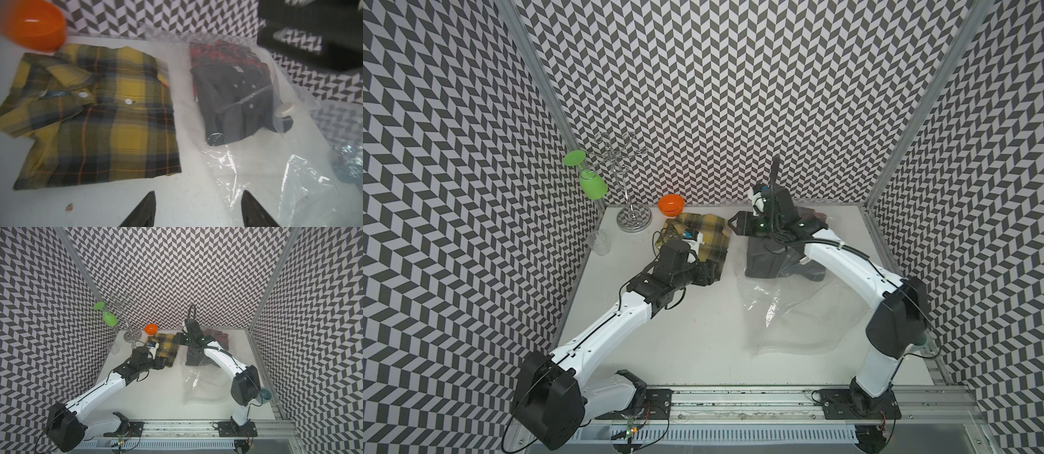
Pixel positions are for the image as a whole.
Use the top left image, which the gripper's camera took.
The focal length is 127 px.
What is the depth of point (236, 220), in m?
0.274
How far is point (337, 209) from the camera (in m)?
0.376
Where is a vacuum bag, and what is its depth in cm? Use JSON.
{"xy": [255, 177], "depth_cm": 33.4}
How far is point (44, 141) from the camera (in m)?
0.201
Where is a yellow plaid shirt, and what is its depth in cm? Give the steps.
Position in the image: (98, 118)
Opposite edges: (79, 44), (93, 183)
Span in the image = √((93 - 79)² + (183 - 44)²) = 140 px
Actual span ≈ 29.2 cm
Depth = focal length · actual span / span in the image = 127 · 29.2 / 140 = 26.5 cm
